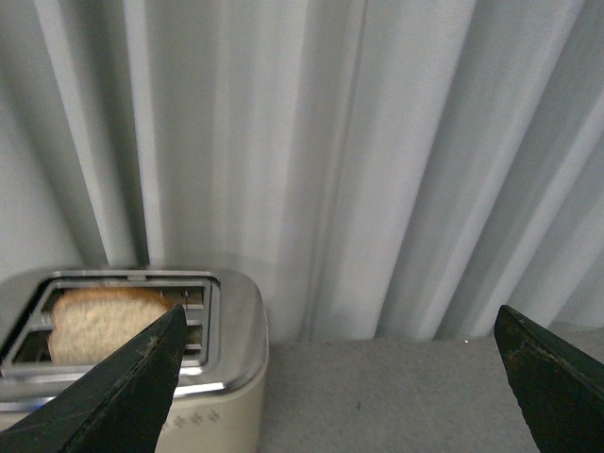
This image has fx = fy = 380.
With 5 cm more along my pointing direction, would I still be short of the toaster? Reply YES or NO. YES.
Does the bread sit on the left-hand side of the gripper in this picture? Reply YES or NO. YES.
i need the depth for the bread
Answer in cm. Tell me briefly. The depth is 33.0 cm.
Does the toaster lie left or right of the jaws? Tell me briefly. Confirmed: left.
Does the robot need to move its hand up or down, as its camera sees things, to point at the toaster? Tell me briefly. Move the hand down.
